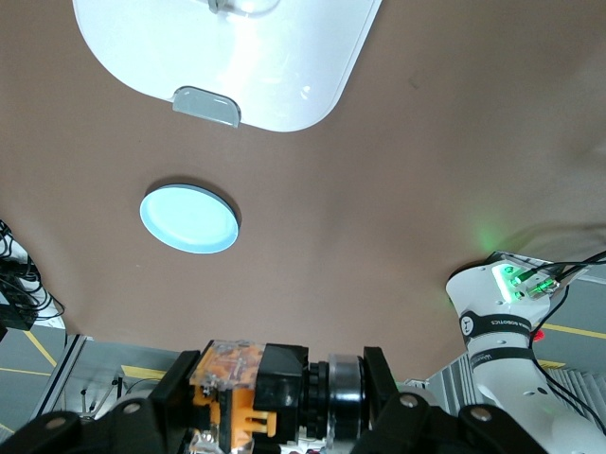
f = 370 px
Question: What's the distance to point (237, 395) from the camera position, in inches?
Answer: 4.9 inches

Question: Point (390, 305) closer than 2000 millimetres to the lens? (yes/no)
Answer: yes

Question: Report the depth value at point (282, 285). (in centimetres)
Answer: 88.3 centimetres

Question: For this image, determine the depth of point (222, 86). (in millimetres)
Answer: 341 millimetres

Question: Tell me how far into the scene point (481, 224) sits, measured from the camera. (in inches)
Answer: 27.0 inches

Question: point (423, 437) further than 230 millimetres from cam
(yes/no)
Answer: no

